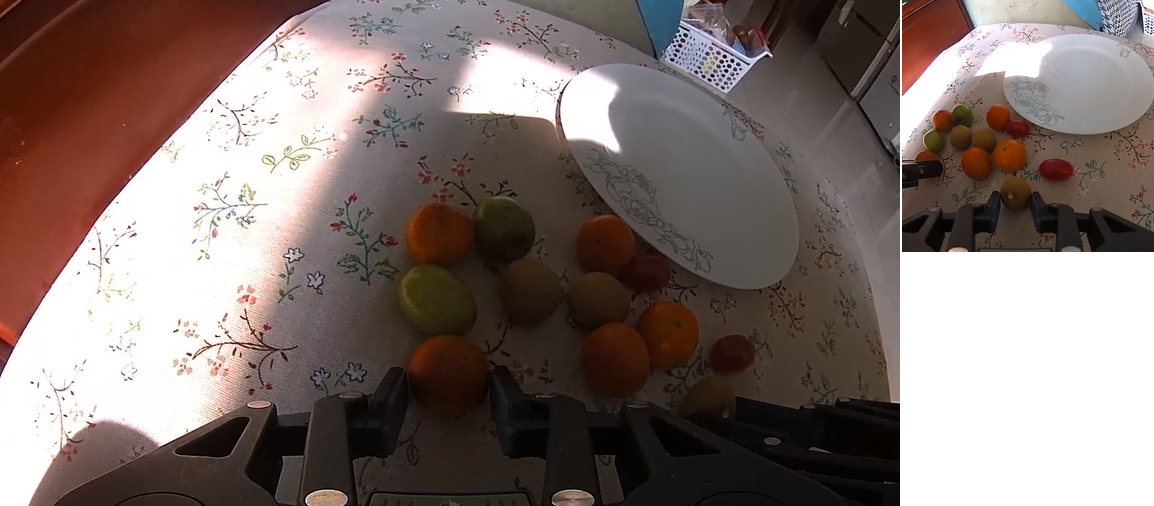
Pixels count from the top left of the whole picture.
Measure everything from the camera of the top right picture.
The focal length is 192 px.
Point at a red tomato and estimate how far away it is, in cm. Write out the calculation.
Position in the image: (1017, 128)
Opposite edges: (1004, 128), (1029, 129)
Span in pixels = √((1029 − 1004)² + (129 − 128)²) = 25 px
Real span ≈ 2.8 cm
Depth = focal length × real span / span in pixels = 192 × 2.8 / 25 = 21.5 cm
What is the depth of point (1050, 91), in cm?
23.2
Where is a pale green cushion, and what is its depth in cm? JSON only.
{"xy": [1017, 2], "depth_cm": 31.5}
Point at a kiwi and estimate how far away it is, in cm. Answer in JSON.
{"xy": [1015, 193], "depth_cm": 14.0}
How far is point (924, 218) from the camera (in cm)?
8.0
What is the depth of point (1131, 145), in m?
0.17
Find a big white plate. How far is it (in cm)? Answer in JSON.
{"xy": [1081, 81], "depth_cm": 22.7}
